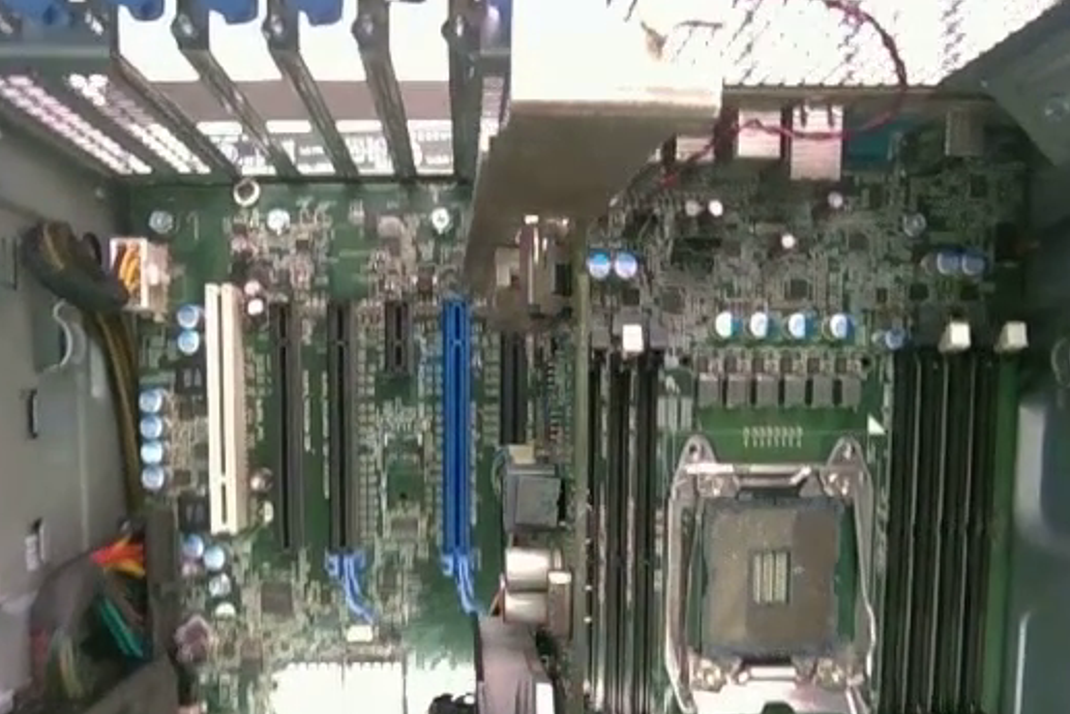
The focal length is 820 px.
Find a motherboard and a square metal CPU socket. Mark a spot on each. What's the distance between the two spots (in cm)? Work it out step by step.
Motherboard: pixel (383, 454), depth ≈ 29.7 cm
Square metal CPU socket: pixel (770, 551), depth ≈ 30.0 cm
Gap across the image ≈ 14.7 cm
Depth gap = 30.0 − 29.7 = 0.3 cm
Distance = √(gap across the image² + depth gap²) = √(14.7² + 0.3²) = 14.7 cm
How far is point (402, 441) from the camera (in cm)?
29.7
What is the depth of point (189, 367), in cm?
29.3
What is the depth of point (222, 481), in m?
0.285
